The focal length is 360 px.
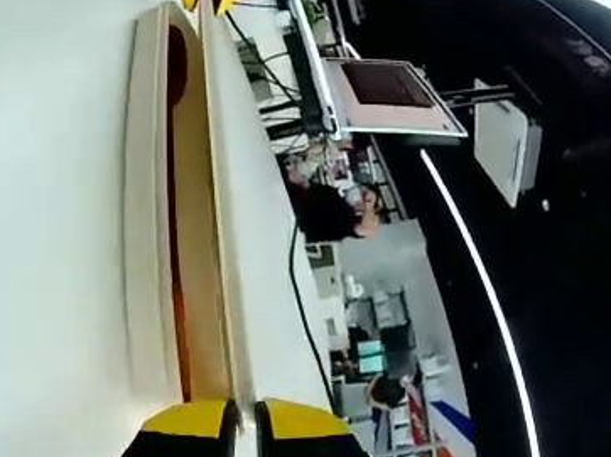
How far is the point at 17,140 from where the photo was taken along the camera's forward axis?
0.277 ft

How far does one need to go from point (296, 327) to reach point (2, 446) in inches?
19.75

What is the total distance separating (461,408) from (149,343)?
551.9cm

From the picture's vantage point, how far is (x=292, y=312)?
1.778 ft

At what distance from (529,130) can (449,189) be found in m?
2.15

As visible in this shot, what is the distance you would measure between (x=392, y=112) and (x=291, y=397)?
0.51 metres

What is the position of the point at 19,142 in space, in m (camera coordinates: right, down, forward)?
(-0.091, -0.029, 0.085)

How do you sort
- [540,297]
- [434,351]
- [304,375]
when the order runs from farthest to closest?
1. [434,351]
2. [540,297]
3. [304,375]

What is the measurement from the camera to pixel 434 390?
4.64 meters

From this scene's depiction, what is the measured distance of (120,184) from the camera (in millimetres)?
146

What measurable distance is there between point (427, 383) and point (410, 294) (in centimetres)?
140.7

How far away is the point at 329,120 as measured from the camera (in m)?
0.56

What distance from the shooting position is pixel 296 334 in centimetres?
54.2

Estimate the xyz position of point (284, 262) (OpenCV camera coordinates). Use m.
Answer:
(-0.032, 0.052, 0.546)

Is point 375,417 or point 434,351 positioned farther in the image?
point 434,351

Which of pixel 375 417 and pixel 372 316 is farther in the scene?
pixel 372 316

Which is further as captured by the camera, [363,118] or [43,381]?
[363,118]

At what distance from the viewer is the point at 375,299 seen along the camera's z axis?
536.6 centimetres

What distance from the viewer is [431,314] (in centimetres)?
519.6

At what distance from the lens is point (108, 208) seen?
0.13m

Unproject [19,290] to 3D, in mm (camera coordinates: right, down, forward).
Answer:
(-82, 18, 78)

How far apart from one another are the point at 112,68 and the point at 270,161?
45.8cm

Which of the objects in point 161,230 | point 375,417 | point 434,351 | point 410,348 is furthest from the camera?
point 434,351
